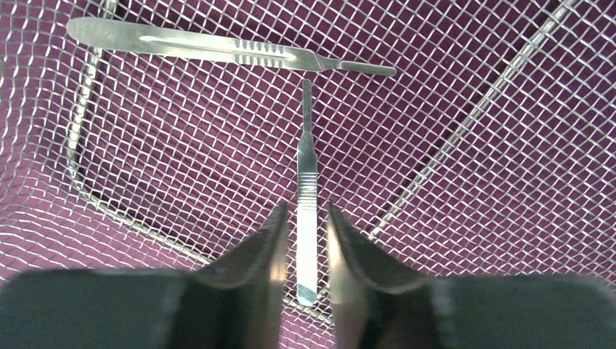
Question: What depth would a depth sensor at the camera report for the point at (471,303)? No need to be exact.
Answer: Approx. 3 centimetres.

Question: What's the range from the camera to the point at (179,306)? No need to be exact.
Answer: Approx. 4 centimetres.

Question: Based on this photo, what's the distance between the point at (179,306) and the point at (471,303)? No need to be exact.
Answer: Approx. 4 centimetres.

Question: Depth of the point at (533,313) from the viewer? No need to be exact.
Answer: Approx. 3 centimetres.

Question: Camera-to-point at (65,330) range? No need to be exact.
Answer: Approx. 3 centimetres.

Question: Range to the point at (41,302)? No need to be exact.
Answer: Approx. 3 centimetres.

